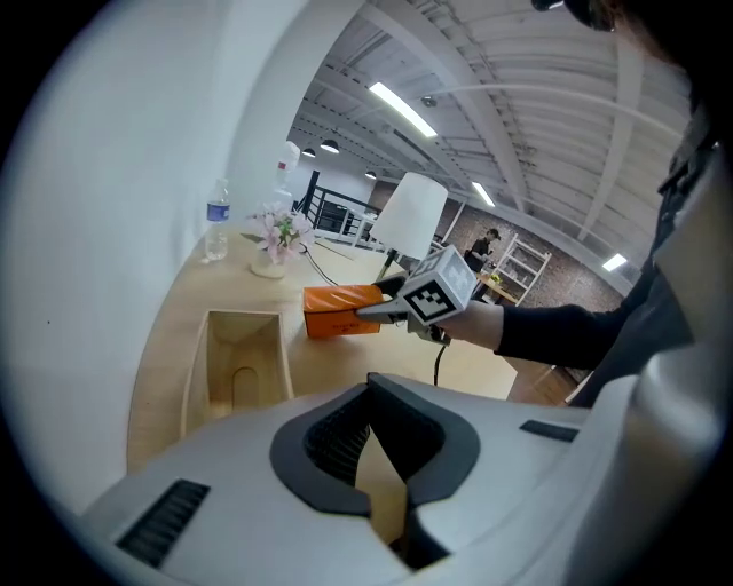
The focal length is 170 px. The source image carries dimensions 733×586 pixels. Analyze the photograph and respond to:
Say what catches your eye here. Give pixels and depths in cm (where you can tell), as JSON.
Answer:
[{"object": "pack", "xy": [335, 314], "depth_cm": 30.0}, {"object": "box", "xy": [202, 364]}]

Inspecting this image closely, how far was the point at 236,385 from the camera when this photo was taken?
0.655 feet

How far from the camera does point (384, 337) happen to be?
42.6cm

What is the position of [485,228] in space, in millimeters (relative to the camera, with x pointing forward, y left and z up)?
(4190, -3308, 1813)

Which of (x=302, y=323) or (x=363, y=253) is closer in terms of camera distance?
(x=302, y=323)

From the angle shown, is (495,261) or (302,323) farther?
(495,261)

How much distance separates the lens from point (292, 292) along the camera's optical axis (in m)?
0.43

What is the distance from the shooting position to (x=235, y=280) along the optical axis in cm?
37.3

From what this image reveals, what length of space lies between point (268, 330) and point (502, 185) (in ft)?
16.07

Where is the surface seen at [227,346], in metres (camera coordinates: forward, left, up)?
(0.234, 0.233, -0.090)

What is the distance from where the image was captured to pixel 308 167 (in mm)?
4306

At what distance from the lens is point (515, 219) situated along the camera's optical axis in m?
3.58

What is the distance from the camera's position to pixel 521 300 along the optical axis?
3.42 meters

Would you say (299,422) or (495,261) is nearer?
(299,422)

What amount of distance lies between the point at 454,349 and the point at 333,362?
1.236 ft

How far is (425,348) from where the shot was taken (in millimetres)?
443

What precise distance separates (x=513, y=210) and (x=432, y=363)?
5503 mm

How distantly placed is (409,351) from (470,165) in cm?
448.5
